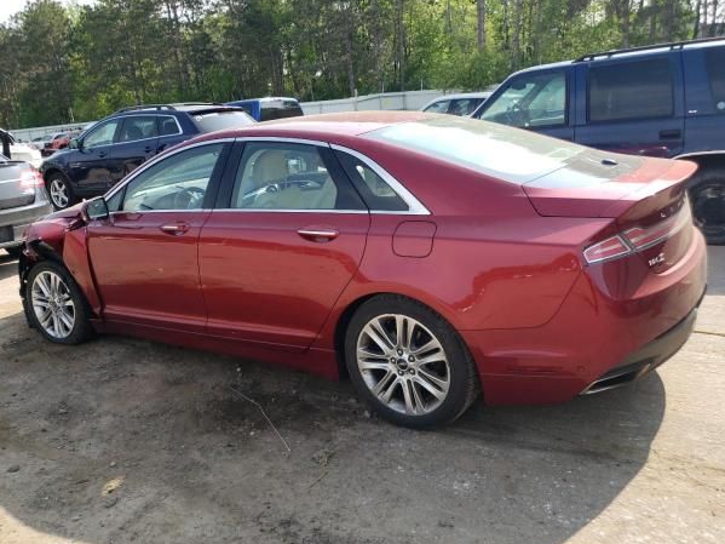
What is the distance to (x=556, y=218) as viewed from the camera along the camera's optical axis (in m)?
2.83

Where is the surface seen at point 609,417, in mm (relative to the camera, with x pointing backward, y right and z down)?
(-3352, 1280, 753)

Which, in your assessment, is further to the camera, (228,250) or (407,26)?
(407,26)

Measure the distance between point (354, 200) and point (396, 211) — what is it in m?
0.27

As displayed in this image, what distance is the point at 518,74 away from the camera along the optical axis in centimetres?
705

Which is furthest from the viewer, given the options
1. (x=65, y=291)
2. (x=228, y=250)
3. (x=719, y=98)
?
(x=719, y=98)

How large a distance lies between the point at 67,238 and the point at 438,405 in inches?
123

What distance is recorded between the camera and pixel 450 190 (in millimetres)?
3081

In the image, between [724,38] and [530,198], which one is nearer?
[530,198]

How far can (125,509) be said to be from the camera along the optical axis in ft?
9.70

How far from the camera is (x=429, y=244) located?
3058 millimetres

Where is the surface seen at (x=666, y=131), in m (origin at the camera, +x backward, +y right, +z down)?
(-6.24, 2.94, -1.36)

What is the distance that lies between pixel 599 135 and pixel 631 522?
4799mm

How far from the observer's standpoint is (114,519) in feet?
9.50

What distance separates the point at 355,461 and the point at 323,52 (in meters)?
44.2

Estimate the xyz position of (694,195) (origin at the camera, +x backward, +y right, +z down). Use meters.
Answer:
(-6.33, 3.26, -0.75)

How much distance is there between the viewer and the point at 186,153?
4.15m

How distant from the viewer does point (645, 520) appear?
8.48 ft

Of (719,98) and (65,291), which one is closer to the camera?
(65,291)

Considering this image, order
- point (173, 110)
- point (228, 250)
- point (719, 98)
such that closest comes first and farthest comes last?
point (228, 250)
point (719, 98)
point (173, 110)

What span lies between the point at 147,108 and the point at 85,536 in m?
8.89

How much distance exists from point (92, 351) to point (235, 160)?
2.08 m

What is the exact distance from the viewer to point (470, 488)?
2.89 meters
